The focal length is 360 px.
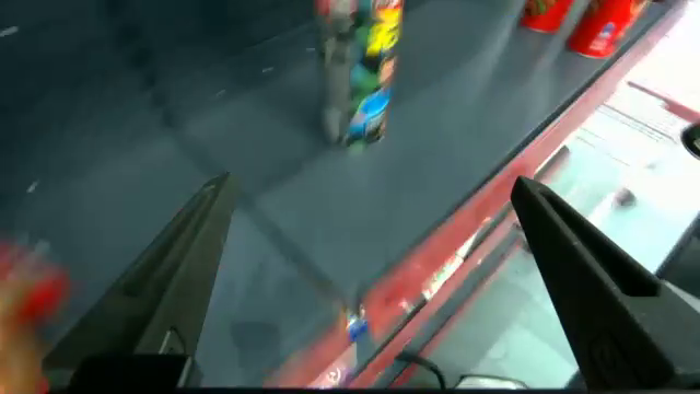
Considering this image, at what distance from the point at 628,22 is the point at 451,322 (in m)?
0.91

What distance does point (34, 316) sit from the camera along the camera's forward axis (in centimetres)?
28.3

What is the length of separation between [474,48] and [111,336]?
56.6 centimetres

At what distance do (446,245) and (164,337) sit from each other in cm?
29.1

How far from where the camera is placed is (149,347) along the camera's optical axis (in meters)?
0.07

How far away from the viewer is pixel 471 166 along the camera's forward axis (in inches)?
14.87

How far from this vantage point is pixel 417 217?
13.39 inches

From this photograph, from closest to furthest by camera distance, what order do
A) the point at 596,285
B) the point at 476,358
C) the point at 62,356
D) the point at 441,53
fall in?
the point at 62,356 → the point at 596,285 → the point at 441,53 → the point at 476,358

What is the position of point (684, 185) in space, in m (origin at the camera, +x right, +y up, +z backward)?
(1.399, 0.080, -1.485)

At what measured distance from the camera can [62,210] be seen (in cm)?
34.2

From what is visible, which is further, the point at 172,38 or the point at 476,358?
the point at 476,358

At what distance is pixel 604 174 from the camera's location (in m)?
1.48

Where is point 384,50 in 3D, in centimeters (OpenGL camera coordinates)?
(3.2, 13.3, -31.1)

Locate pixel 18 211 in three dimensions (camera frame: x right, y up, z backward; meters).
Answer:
(-0.313, -0.007, -0.340)

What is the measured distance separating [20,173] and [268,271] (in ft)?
0.83

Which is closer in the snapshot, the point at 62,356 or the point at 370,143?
the point at 62,356

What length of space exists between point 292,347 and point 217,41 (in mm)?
324

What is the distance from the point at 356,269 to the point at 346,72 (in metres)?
0.18

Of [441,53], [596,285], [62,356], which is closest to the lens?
[62,356]

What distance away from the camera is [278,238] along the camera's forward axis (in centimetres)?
32.8

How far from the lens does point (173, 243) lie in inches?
3.57

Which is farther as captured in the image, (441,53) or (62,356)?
(441,53)

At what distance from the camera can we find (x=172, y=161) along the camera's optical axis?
38.0 centimetres
